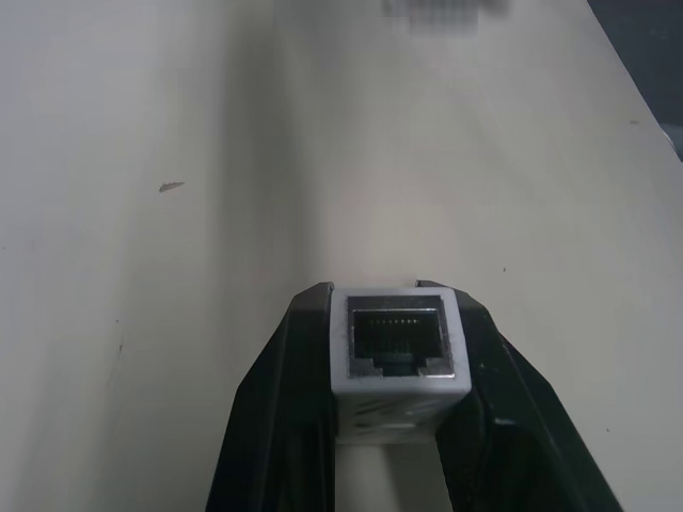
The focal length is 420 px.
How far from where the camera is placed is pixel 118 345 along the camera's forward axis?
0.10 meters

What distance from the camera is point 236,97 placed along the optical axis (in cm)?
14.1

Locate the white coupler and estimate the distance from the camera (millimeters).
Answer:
(397,346), 67 millimeters

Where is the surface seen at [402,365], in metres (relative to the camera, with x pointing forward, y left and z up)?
(0.065, -0.009, -0.017)

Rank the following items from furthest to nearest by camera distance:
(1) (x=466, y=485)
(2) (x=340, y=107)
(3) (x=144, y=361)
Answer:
(2) (x=340, y=107) > (3) (x=144, y=361) > (1) (x=466, y=485)

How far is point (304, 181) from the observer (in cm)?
12.3

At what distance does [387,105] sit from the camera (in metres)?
0.14

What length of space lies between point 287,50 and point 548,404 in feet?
0.46

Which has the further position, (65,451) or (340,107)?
(340,107)

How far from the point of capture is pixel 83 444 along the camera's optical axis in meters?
0.09

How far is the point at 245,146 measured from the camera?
129 mm

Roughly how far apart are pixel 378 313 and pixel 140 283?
0.07 metres

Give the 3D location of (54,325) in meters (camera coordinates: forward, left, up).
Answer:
(0.100, 0.069, -0.016)

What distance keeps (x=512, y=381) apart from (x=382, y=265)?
53 mm

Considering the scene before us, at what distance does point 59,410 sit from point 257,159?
0.08 m

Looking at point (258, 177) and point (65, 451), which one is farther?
point (258, 177)

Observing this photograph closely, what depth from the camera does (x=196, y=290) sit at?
0.10 meters

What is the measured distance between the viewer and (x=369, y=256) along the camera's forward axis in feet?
0.37
